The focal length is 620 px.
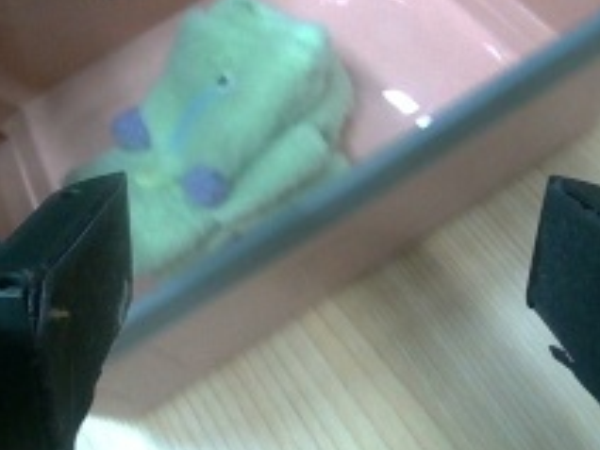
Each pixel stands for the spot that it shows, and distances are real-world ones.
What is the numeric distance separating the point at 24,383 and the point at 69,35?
0.26 m

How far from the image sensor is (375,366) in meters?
0.23

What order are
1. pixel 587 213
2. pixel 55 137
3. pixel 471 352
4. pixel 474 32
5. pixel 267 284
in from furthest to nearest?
pixel 55 137 → pixel 474 32 → pixel 471 352 → pixel 267 284 → pixel 587 213

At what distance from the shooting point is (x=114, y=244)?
0.297 ft

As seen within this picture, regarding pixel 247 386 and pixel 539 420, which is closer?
pixel 539 420

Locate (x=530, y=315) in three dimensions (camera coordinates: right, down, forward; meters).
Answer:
(0.080, 0.031, 0.221)

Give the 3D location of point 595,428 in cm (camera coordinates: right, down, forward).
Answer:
(9.4, 6.5, 20.4)

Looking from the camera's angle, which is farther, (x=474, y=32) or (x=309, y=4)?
(x=309, y=4)

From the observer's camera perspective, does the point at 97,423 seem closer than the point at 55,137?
Yes

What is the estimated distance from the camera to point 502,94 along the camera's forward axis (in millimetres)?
162

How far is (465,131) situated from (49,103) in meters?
0.23

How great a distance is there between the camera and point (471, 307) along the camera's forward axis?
0.23 meters

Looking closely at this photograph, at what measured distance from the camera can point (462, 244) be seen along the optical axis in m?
0.24

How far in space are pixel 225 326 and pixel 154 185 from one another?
6.2cm

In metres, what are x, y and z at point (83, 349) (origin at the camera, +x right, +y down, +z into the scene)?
(-0.028, 0.016, 0.078)

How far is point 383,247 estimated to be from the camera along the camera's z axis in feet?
0.73

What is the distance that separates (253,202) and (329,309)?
2.01 inches

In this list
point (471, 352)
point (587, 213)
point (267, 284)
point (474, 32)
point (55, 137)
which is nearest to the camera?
point (587, 213)

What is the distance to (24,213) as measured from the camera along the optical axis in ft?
0.92

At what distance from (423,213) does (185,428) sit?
0.382ft

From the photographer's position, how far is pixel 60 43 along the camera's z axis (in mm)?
292

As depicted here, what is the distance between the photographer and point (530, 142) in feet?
0.71

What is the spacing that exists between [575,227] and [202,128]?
157 mm
